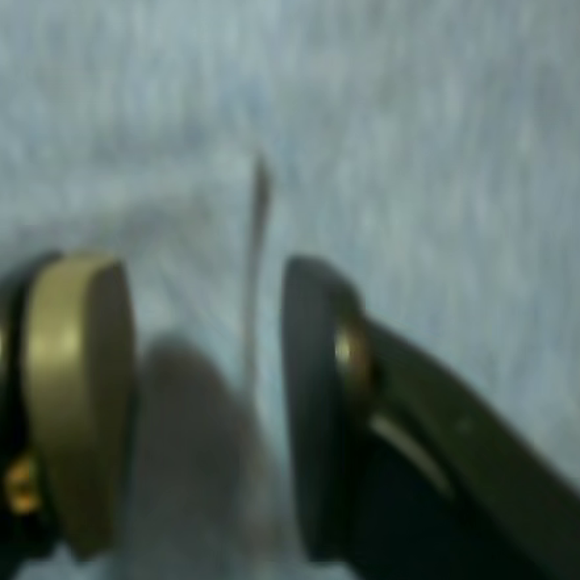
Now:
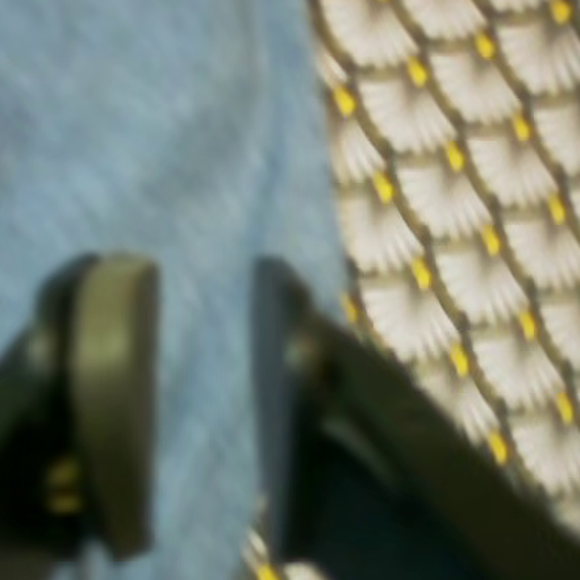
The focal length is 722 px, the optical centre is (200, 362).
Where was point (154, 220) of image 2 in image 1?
out of view
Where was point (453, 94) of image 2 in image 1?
out of view
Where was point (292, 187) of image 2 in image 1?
out of view
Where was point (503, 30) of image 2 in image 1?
out of view
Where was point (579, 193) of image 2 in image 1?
out of view
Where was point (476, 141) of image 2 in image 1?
out of view
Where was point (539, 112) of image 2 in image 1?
out of view
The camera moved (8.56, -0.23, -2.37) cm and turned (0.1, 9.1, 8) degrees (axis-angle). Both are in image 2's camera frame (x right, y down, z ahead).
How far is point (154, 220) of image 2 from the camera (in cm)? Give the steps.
In image 1: out of view, so can't triangulate
Depth ≈ 18.9 cm
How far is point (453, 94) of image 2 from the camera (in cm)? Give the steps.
In image 1: out of view, so can't triangulate
Depth ≈ 21.9 cm
